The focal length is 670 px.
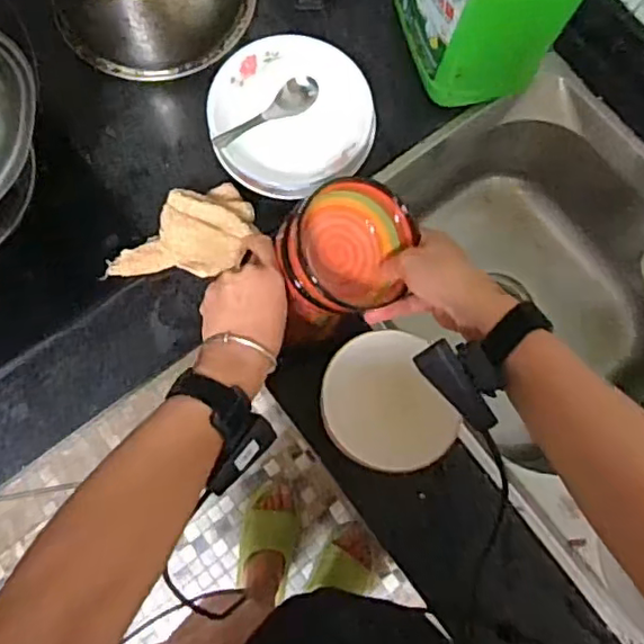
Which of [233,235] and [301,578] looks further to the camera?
[301,578]

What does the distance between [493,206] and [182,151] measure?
1.449 ft

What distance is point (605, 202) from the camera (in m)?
0.881

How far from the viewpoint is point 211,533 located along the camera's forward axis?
1.425m

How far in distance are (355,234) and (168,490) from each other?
281mm

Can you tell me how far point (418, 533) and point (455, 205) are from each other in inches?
18.02

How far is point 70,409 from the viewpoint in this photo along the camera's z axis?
0.680 m

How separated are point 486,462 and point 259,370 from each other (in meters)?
0.286

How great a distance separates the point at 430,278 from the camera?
0.533 meters

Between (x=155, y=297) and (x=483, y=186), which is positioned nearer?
(x=155, y=297)

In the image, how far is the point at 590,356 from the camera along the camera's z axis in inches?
36.41

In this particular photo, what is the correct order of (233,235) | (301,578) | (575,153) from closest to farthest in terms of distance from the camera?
1. (233,235)
2. (575,153)
3. (301,578)

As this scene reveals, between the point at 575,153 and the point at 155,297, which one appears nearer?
the point at 155,297

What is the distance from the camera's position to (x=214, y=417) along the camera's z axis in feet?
1.593

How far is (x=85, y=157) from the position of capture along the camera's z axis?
2.375ft

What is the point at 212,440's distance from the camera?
48.2 centimetres

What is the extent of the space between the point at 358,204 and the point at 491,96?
27.1 cm

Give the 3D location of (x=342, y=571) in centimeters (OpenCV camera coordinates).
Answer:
(3.9, 49.1, 140.4)

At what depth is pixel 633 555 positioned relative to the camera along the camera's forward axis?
0.422 meters

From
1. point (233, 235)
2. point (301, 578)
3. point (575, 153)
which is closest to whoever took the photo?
point (233, 235)

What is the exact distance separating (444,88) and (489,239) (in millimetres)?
282

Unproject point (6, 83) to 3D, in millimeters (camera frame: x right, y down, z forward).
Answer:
(-286, -217, 570)

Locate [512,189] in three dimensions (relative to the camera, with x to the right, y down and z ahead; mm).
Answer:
(263, -188, 918)
